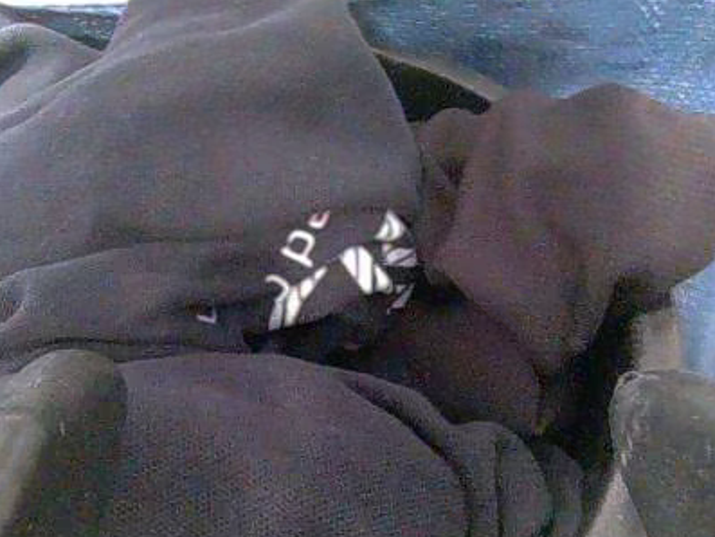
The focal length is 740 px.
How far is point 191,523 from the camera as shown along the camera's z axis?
0.111 metres

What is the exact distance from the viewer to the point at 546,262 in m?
0.170

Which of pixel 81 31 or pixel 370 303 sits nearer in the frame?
pixel 370 303

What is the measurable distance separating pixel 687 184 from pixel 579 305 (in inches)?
1.31

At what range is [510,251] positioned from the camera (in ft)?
0.573

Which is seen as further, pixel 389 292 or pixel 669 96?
pixel 669 96

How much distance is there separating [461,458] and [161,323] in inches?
2.55

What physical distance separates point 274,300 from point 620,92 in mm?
93

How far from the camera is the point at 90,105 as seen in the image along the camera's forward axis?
0.160m

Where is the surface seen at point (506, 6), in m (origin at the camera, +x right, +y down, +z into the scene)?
(0.050, -0.088, 0.258)

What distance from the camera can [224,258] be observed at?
0.160 metres

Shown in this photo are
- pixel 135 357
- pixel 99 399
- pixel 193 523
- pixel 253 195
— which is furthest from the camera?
pixel 253 195

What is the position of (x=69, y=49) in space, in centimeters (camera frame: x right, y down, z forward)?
(-8.5, -6.4, 21.4)

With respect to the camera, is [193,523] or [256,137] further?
[256,137]

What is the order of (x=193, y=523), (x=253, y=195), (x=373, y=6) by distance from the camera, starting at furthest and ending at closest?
(x=373, y=6), (x=253, y=195), (x=193, y=523)

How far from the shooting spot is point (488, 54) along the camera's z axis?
0.275 m

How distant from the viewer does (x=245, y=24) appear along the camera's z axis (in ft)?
0.612

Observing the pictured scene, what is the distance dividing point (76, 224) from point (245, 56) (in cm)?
5.7

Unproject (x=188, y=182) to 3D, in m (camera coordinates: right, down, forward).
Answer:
(-0.038, -0.019, 0.162)

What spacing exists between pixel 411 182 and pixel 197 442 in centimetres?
9.3

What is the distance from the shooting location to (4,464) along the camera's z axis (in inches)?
2.56

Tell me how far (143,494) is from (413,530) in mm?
46

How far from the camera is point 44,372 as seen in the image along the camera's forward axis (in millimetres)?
83
